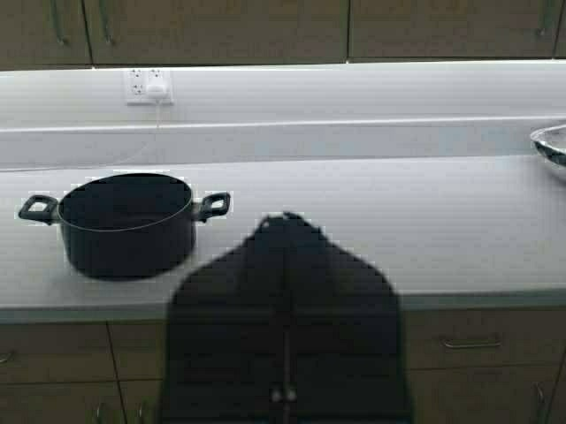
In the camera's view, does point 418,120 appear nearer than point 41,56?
No

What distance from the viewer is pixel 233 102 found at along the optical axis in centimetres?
119.9

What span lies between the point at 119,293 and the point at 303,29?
0.472 meters

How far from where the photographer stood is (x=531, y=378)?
94.6 cm

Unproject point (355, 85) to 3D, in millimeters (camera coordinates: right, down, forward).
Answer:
(100, -239, 1196)

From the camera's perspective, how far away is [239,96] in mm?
1193

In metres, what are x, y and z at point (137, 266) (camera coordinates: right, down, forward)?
(-0.245, 0.098, 0.818)

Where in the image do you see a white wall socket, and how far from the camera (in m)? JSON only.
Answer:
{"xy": [144, 83], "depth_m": 1.176}

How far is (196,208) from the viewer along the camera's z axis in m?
0.918

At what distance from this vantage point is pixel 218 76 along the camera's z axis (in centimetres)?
117.2

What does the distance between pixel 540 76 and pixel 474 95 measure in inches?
5.88

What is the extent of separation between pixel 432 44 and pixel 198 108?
20.20 inches

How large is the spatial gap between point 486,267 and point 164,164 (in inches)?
28.23

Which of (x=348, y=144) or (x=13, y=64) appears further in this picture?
(x=348, y=144)

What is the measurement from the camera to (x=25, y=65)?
0.861m

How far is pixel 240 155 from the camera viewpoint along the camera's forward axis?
4.097ft

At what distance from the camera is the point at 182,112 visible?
1206 mm
